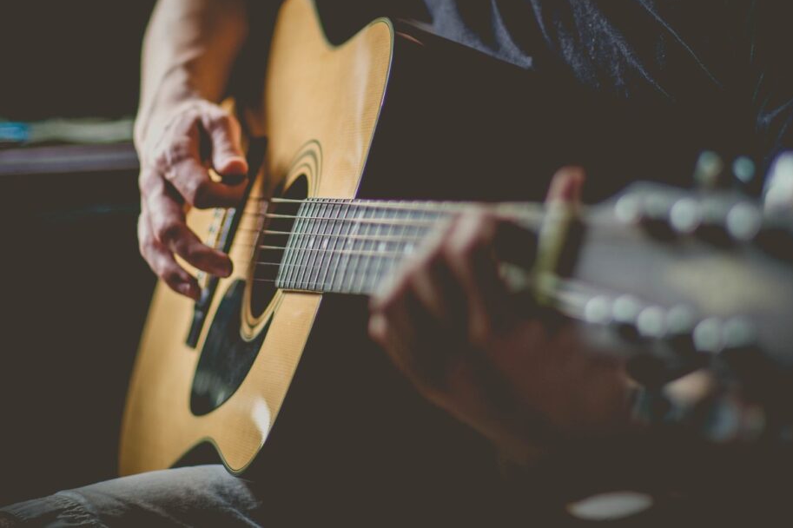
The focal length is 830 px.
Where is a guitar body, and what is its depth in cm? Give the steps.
Pixel: (337, 154)
Edge pixels: (234, 470), (447, 43)
Size in the image = sqrt((447 - 234)^2 + (470 - 43)^2) = 477 px
Real size: about 28.8 cm
Depth = focal length * real size / size in the image = 830 * 28.8 / 477 = 50.1 cm
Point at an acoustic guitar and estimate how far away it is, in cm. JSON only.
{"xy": [393, 192], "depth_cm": 47.1}
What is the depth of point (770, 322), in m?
0.288
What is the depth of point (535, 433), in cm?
37.7
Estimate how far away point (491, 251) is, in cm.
33.9
